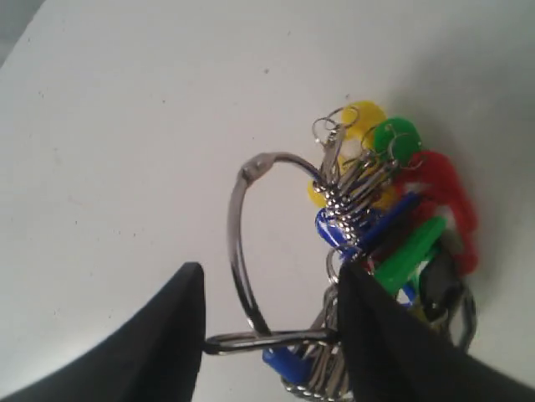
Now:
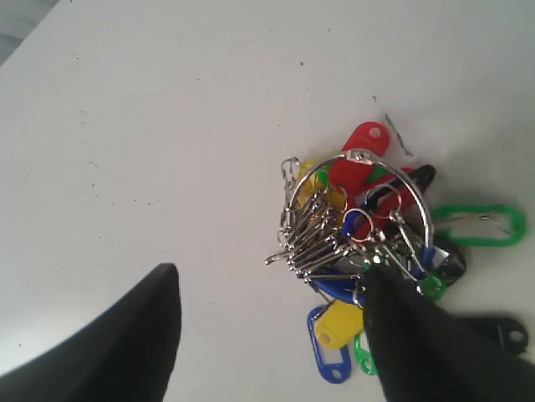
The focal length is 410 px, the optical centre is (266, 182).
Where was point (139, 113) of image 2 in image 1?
[111, 139]
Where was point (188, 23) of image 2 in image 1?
[146, 36]
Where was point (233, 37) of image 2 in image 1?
[194, 44]
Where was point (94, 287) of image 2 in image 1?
[94, 328]
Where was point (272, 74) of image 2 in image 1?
[241, 77]
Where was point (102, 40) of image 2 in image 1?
[63, 68]
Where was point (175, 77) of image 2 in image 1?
[142, 96]
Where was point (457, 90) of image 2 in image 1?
[444, 65]
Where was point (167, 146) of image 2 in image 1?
[144, 170]
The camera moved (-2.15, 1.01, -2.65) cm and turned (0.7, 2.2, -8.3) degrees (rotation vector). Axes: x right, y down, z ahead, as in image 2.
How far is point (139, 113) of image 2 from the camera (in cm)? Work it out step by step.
Same point in image 1: (111, 139)
Lens distortion: small
Without the rotation = (111, 139) rotated by (-0.7, -2.2, 8.3) degrees = (101, 120)
Shift in x = 101 - 139 = -38 px
Pixels from centre = 101 - 266 = -165 px
Depth = (focal length * move right - pixels from centre * move ahead) / shift = (410 * (-2.15) - (-165) * (-2.65)) / (-38) = (-881.5 - 437.25) / (-38) = -1318.75 / (-38) = 34.7 cm
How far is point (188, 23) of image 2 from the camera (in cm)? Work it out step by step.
Same point in image 1: (146, 36)
Lens distortion: small
Without the rotation = (146, 36) rotated by (-0.7, -2.2, 8.3) degrees = (152, 23)
Shift in x = 152 - 188 = -36 px
Pixels from centre = 152 - 266 = -114 px
Depth = (focal length * move right - pixels from centre * move ahead) / shift = (410 * (-2.15) - (-114) * (-2.65)) / (-36) = (-881.5 - 302.1) / (-36) = -1183.6 / (-36) = 32.9 cm
